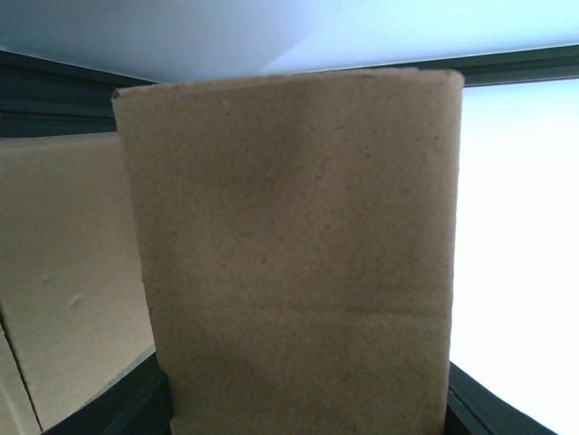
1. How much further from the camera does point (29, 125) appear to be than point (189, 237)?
about 23.0 cm
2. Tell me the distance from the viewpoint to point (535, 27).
about 29.7 cm
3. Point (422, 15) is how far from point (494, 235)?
about 29.4 cm
